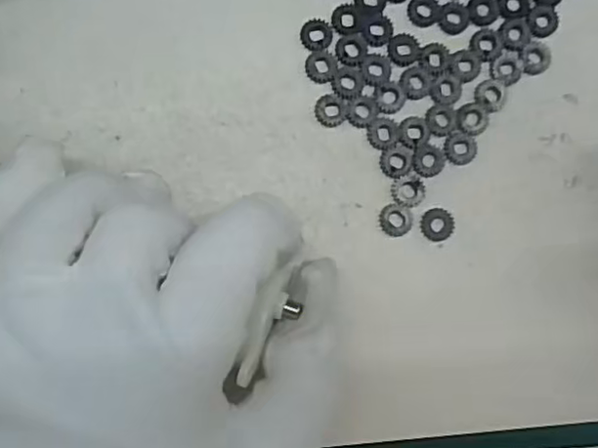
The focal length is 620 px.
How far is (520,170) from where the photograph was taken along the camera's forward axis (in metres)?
0.218

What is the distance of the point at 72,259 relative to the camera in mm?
155

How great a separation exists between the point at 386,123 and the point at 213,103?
0.057 meters

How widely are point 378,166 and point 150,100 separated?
7.8 cm

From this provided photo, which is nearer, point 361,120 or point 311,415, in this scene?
point 311,415

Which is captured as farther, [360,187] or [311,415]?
[360,187]

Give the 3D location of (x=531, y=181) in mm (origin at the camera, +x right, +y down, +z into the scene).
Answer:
(75, -14, 218)

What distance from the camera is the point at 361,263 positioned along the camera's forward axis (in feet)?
0.678

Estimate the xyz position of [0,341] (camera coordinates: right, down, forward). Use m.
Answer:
(-0.075, 0.030, 0.146)

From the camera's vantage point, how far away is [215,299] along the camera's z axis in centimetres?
15.1

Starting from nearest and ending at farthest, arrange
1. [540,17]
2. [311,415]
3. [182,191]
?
[311,415]
[182,191]
[540,17]

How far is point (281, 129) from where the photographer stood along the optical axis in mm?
205

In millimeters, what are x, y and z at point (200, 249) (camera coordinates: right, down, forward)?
(-26, 7, 159)

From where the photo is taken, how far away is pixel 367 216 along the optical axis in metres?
0.208

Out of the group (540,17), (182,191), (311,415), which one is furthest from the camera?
(540,17)

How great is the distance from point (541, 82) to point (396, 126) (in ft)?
0.169

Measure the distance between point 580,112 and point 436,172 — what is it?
0.053m

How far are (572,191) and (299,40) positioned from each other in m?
0.103

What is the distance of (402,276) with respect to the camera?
209mm

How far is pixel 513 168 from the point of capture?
8.57 inches

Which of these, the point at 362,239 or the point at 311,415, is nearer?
the point at 311,415

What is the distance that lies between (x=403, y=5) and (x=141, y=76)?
9.0cm

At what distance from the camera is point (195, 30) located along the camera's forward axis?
20.3 cm
